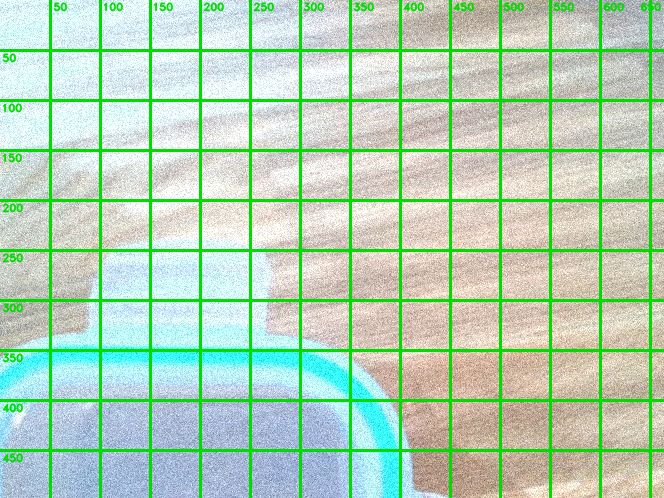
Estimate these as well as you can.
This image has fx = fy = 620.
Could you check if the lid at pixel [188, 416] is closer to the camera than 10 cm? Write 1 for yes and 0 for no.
0
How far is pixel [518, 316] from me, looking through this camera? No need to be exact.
It's about 23 cm away.
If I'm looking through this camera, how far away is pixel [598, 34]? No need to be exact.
It's roughly 24 cm from the lens.
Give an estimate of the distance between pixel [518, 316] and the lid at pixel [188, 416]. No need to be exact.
About 13 cm.
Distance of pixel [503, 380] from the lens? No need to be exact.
Its depth is about 23 cm.
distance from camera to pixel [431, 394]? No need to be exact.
Looks like 23 cm.
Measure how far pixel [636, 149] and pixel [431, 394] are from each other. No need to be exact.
Around 12 cm.
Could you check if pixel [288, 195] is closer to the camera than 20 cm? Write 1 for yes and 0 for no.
0
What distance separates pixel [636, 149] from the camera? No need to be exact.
The camera is 24 cm from pixel [636, 149].
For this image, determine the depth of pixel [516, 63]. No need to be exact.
Depth: 24 cm.
